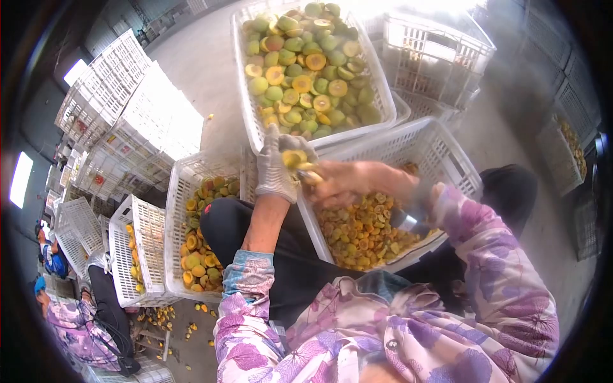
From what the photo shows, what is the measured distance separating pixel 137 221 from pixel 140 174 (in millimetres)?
365

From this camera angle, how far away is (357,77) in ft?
1.493

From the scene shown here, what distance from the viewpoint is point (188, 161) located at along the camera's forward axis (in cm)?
65.6

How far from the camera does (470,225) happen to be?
224mm

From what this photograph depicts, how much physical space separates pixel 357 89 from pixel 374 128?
130 mm

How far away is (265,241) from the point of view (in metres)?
0.305

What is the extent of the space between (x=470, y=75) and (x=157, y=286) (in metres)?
1.313

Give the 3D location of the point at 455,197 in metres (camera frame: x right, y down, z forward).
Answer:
(0.233, 0.022, 0.251)

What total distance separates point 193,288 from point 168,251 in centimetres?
16.2

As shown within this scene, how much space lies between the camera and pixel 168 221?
571 mm

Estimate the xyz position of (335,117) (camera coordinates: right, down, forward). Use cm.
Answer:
(7.0, -17.9, 50.6)

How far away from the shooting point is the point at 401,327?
0.170 m

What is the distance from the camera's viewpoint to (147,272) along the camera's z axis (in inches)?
20.38

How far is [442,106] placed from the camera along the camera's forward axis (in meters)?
0.525

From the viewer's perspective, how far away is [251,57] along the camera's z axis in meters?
0.457

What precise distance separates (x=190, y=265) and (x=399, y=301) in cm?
65.8

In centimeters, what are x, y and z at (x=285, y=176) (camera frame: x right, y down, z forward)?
(-3.9, -1.2, 31.3)

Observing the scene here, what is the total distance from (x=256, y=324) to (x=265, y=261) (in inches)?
4.23
